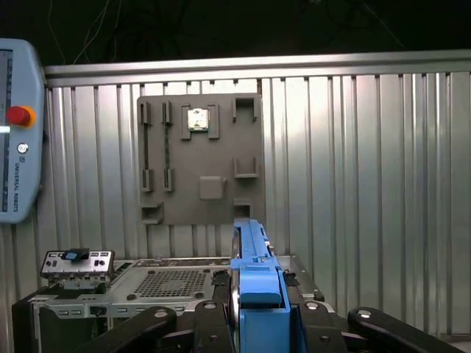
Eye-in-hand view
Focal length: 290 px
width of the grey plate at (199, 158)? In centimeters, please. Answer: 20.6 cm.
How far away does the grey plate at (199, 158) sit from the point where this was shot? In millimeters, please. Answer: 488 mm.
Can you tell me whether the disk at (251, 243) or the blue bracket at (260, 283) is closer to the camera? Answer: The blue bracket.
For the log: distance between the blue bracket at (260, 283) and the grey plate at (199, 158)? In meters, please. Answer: 0.378 m.
